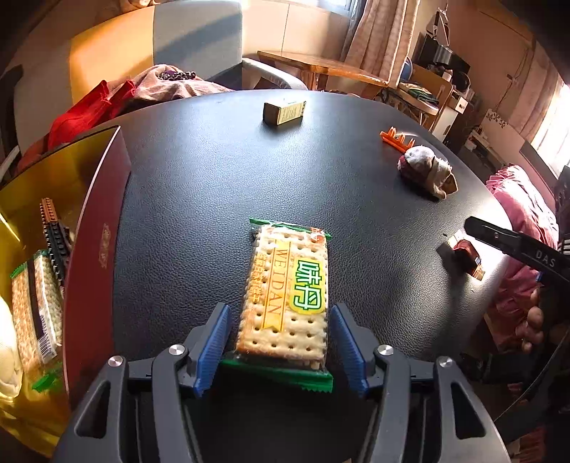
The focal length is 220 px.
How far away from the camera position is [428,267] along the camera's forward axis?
174 millimetres

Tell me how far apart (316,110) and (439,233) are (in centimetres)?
30.4

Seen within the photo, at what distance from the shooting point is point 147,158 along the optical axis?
0.695 ft

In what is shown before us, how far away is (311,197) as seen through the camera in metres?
0.202

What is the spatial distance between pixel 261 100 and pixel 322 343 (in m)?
0.411

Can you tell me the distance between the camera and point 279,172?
0.712 ft

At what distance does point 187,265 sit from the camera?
0.146 m

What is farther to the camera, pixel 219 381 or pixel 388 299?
pixel 388 299

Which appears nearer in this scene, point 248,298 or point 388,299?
point 248,298

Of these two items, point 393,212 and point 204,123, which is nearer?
point 393,212

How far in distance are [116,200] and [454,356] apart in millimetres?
324

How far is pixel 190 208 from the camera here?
0.176 metres

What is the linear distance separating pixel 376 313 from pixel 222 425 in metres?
0.128

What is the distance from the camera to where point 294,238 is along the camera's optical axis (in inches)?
5.59

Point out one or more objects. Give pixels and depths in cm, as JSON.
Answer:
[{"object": "cracker packet", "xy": [285, 289], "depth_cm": 12.1}, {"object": "red-and-gold container", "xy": [96, 228], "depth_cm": 10.7}]

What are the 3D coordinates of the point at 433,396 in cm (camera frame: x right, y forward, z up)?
(5.4, 4.9, -5.2)

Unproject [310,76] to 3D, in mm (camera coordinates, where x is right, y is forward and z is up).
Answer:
(121, 678, 697)

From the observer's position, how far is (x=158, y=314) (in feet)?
0.402
